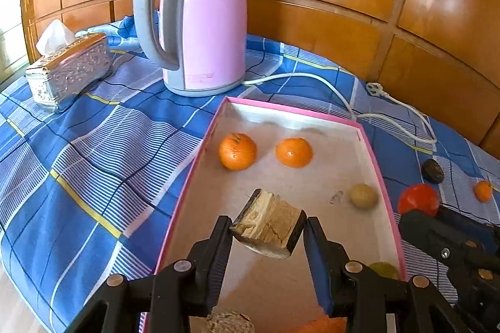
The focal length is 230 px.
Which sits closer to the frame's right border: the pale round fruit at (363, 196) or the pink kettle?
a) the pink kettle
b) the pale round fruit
b)
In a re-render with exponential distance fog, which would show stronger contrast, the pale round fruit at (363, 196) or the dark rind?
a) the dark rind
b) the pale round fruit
a)
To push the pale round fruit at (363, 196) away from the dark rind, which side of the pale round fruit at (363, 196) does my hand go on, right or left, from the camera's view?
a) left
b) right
a)
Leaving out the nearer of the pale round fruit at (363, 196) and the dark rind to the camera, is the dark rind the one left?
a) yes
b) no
b)
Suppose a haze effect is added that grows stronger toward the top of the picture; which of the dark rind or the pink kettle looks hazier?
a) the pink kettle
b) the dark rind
a)
